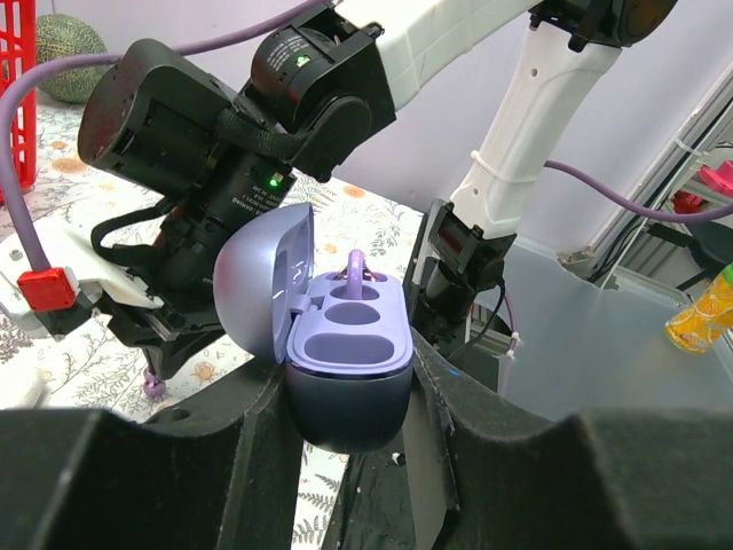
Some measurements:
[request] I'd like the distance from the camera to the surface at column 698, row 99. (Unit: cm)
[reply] roughly 62.3 cm
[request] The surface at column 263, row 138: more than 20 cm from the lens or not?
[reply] yes
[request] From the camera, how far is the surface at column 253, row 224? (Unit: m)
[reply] roughly 0.101 m
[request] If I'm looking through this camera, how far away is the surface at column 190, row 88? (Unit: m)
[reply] roughly 0.218 m
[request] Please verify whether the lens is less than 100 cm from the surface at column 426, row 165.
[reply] yes
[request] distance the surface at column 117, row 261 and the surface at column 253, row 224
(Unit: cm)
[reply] roughly 21.0 cm
